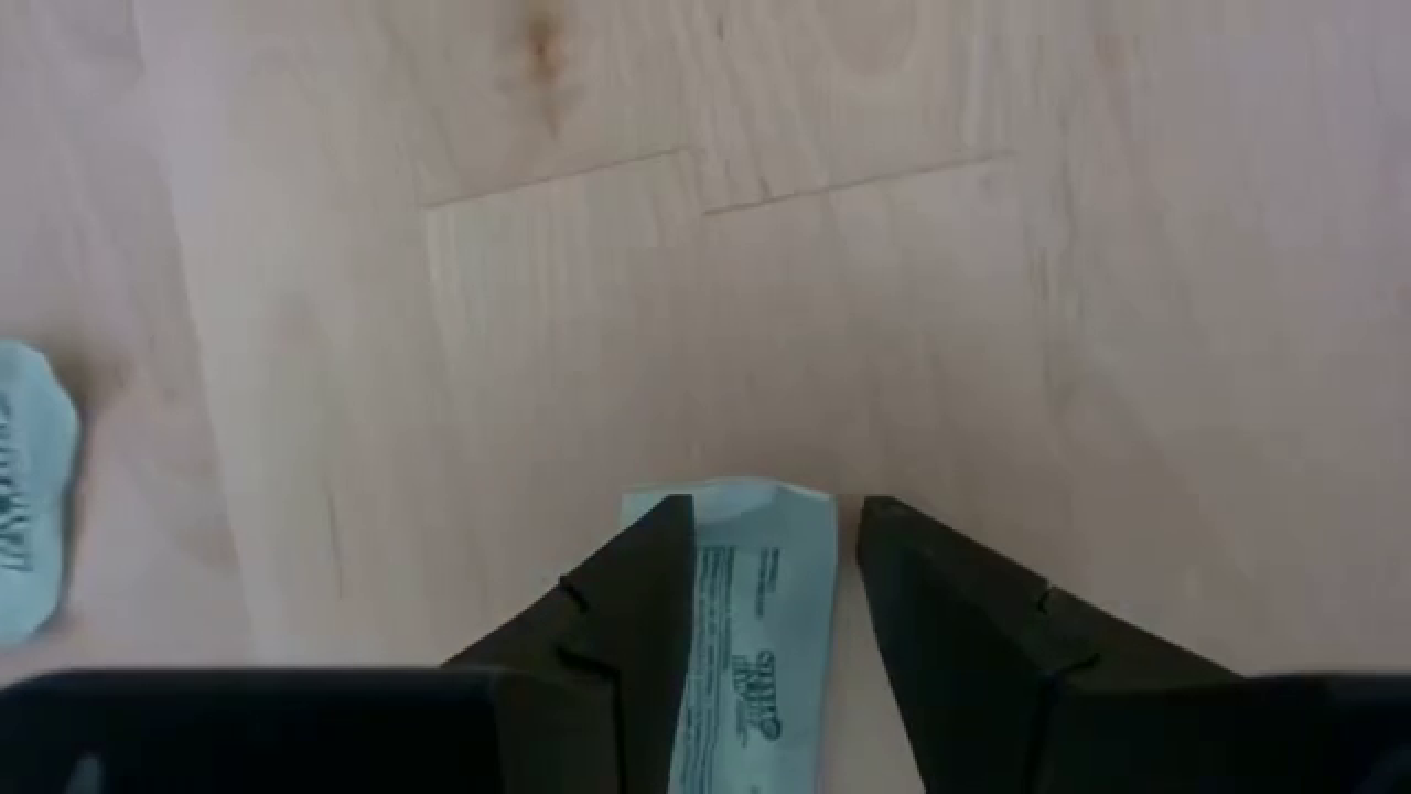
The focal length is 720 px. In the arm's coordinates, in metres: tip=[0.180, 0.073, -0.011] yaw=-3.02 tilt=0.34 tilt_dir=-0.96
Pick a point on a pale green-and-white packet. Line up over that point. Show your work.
Pale green-and-white packet: at (746, 640)
Where the gripper would land: (777, 525)
Gap right in the image: about -0.005 m
Gap up in the image: about -0.018 m
Image right, in the arm's axes = (cos(yaw), sin(yaw)) = (cos(-3.02), sin(-3.02)) = (-0.993, -0.121)
Image up, in the arm's axes = (-sin(yaw), cos(yaw)) = (0.121, -0.993)
Move = gap right * image right + gap up * image up = -0.005 * (-0.993, -0.121) + (-0.018) * (0.121, -0.993) = (0.003, 0.018) m
Target = tip + move = (0.180, 0.073) + (0.003, 0.018) = (0.183, 0.091) m
Distance to move = sqrt(0.003^2 + 0.018^2) = 0.018 m
Lined up before the move (within 0.02 m)? 0.018 < 0.02, so yes
